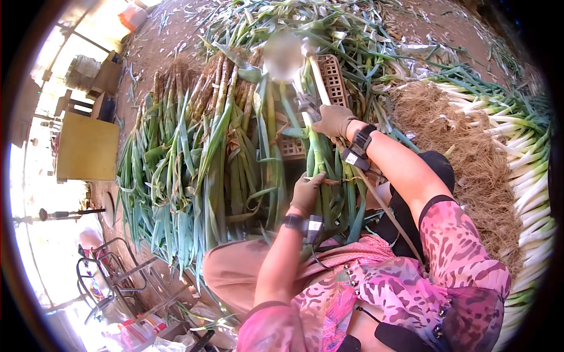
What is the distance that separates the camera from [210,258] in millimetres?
402

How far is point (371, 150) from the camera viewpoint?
33.0 cm

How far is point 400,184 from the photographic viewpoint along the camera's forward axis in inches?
11.61

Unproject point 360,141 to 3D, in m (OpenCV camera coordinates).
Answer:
(0.151, -0.072, 0.338)

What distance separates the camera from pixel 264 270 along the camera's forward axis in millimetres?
349

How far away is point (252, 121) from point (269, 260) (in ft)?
1.611

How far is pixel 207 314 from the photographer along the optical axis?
953 millimetres

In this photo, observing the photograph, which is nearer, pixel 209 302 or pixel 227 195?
pixel 227 195

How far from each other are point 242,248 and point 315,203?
234 mm

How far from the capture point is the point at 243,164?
0.574 metres

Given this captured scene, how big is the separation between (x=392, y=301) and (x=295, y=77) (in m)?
0.669

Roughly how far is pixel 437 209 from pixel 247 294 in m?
0.437

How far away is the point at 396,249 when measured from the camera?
381 mm

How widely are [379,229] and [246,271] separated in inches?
14.91

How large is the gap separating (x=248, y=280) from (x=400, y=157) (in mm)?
419

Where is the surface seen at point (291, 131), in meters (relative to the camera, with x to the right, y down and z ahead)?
(0.017, -0.148, 0.569)

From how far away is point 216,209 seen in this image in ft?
1.667

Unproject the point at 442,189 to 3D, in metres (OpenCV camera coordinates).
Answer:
(0.261, 0.020, 0.217)

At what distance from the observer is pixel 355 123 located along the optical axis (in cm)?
35.4
